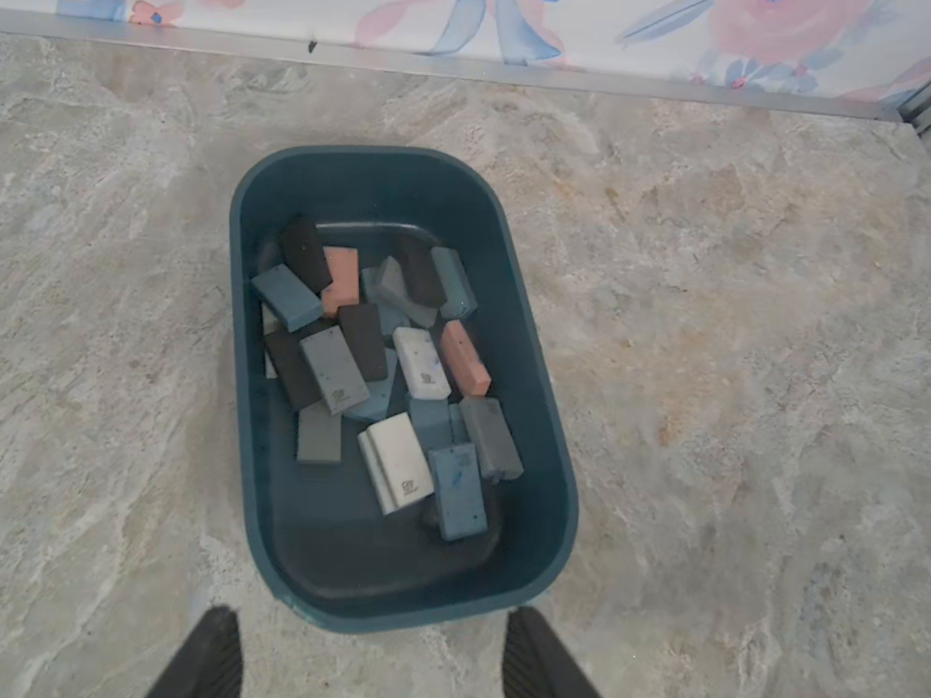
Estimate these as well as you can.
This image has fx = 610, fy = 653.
### Tell me how far the end effector's fingertips are from the salmon-pink eraser at (464, 363). Give it in m. Format: JSON
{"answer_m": 0.276}

### Are my finger tips less than 0.2 m off from the light blue eraser at (445, 258)? Format: JSON
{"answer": false}

